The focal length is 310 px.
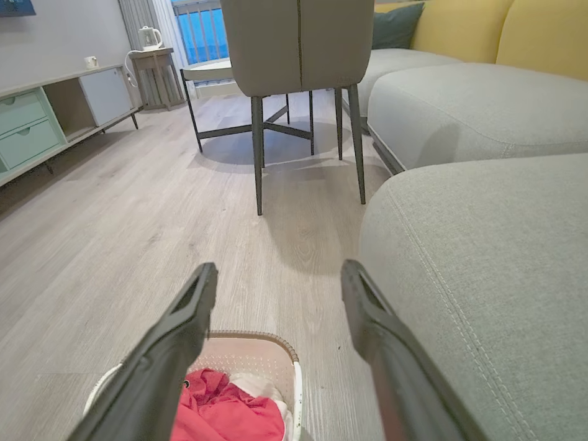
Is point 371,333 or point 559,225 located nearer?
point 371,333

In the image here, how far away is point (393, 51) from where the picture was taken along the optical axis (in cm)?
237.2

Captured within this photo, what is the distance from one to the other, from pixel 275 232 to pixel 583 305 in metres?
0.82

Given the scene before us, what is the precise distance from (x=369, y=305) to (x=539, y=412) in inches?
9.07

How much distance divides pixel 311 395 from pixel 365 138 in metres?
1.46

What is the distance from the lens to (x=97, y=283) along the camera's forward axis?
0.89m

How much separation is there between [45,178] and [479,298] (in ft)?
7.52

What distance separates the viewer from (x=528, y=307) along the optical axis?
26.8 centimetres

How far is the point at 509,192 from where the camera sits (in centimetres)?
39.3

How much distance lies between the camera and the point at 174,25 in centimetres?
319.6

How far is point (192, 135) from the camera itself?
2200 mm

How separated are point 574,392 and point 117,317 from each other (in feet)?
2.83

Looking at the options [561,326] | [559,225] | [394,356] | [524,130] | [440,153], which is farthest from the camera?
[440,153]

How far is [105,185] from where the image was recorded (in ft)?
5.11

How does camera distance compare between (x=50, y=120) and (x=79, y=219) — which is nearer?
(x=79, y=219)

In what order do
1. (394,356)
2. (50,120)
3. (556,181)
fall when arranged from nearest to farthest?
(394,356)
(556,181)
(50,120)

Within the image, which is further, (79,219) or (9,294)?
(79,219)

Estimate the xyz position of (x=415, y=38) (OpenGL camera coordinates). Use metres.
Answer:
(0.919, 1.377, -2.340)

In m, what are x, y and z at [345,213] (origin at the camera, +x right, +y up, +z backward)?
(0.176, 0.023, -1.069)

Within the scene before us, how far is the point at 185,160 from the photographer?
1.74m

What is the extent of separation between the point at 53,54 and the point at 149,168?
1362mm

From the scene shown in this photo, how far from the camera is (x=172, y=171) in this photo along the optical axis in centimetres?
161.8

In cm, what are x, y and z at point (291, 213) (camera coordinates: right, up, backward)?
(-1.0, 2.6, -111.2)
